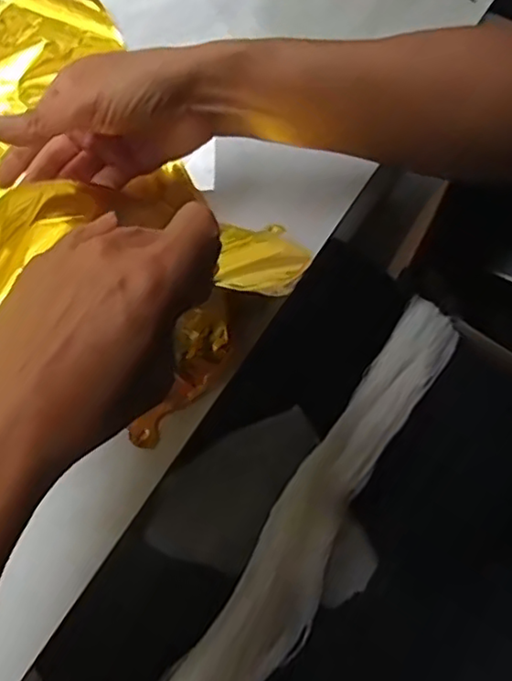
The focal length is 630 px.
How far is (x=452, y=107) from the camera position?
34.3cm

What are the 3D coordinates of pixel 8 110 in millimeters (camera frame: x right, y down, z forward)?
(-192, -179, 453)

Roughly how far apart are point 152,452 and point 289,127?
21.0 cm

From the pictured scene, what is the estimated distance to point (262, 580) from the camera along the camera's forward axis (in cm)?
55.6

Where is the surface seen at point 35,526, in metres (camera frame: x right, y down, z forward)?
(-0.120, 0.099, 0.346)

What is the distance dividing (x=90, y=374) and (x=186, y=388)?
0.153 m

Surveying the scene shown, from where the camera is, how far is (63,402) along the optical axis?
0.786 ft

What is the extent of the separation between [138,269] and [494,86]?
21.6 cm

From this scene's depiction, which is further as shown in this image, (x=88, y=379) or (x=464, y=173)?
(x=464, y=173)

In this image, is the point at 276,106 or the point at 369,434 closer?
the point at 276,106

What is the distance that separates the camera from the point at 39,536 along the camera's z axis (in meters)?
0.346

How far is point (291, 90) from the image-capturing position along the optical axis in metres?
0.351

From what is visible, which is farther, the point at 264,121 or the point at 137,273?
the point at 264,121

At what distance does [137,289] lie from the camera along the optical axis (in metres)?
0.250

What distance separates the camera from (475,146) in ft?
1.162

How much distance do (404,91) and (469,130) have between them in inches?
1.60

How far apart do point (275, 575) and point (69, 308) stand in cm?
38.3

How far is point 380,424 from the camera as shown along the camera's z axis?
0.596 m

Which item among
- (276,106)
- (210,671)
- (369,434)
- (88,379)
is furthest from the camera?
(369,434)

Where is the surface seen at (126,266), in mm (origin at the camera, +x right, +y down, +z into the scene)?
(-54, -31, 254)

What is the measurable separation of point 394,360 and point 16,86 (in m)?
0.408

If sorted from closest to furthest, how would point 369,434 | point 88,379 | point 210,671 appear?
point 88,379 → point 210,671 → point 369,434

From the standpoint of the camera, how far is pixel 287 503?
0.582 metres
